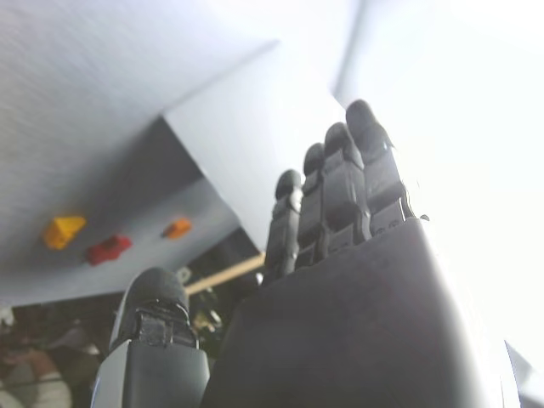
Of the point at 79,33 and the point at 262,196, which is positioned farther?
the point at 262,196

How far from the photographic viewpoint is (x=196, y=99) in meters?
0.267

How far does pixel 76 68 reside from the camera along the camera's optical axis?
181 mm

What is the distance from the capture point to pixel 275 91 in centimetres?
27.4

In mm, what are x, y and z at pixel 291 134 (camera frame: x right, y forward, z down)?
(0, 266, -78)

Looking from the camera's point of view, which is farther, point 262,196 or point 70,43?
point 262,196

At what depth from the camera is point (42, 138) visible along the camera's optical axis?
21.0 cm

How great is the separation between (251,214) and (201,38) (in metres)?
0.147

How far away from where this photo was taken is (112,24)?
171 mm

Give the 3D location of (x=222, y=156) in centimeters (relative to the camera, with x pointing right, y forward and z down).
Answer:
(-6.3, 25.7, -5.5)

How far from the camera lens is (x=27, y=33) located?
14.7 centimetres

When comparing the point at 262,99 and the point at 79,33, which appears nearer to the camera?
the point at 79,33

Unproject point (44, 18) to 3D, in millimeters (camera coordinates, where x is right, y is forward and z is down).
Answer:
(-134, 147, -108)

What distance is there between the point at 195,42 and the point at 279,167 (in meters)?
0.119

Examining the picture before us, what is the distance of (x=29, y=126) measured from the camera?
194 mm

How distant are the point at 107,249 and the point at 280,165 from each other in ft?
1.073

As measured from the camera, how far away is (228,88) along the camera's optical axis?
272mm

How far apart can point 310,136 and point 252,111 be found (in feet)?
0.198

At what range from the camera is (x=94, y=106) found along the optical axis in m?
0.214
